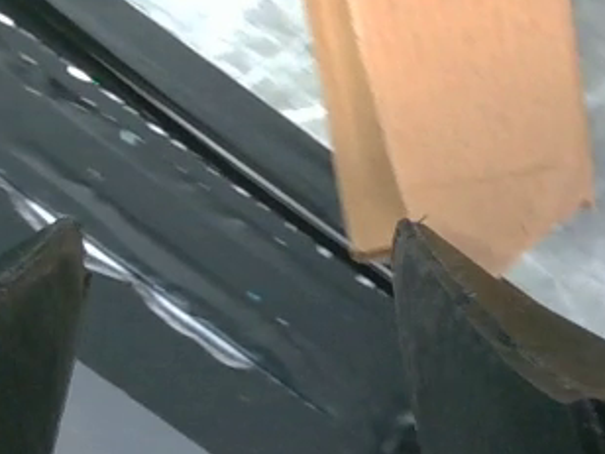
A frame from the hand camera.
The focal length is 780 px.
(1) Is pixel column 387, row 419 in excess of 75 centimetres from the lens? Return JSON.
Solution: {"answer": false}
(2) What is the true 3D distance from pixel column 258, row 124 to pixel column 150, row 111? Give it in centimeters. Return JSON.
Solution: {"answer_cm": 4.5}
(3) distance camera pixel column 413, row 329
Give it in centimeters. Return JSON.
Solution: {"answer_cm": 13.7}
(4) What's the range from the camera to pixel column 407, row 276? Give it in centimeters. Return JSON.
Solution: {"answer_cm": 14.2}
